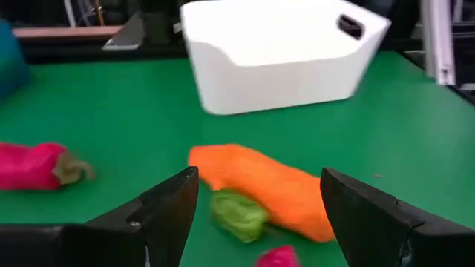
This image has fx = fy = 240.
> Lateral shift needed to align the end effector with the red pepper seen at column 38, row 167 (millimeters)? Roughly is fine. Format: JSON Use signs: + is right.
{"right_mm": -151}
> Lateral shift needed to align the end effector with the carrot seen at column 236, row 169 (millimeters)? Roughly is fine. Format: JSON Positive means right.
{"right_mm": -12}
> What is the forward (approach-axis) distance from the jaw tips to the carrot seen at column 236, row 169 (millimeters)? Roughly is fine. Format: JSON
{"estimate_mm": 49}
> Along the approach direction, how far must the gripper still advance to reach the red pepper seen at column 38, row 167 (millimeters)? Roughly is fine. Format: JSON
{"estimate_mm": 52}
